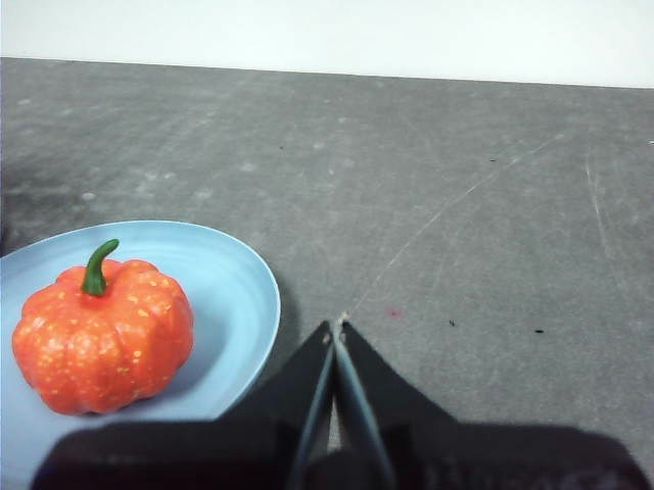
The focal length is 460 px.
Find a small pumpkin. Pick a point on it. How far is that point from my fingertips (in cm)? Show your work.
Where the fingertips would meet: at (334, 332), depth ≈ 13.4 cm
Small pumpkin: at (103, 337), depth ≈ 21.1 cm
Ahead = object depth - fingertip depth = 21.1 - 13.4 = 7.7 cm
Right of the fingertips ≈ -10.5 cm
Down from the fingertips ≈ 1.7 cm
Distance = √(ahead² + right² + down²) = √(7.7² + (-10.5)² + 1.7²) = 13.1 cm
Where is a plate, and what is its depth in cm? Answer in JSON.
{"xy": [228, 283], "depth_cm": 31.3}
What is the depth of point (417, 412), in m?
0.081
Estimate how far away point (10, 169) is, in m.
0.454
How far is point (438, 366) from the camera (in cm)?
26.6
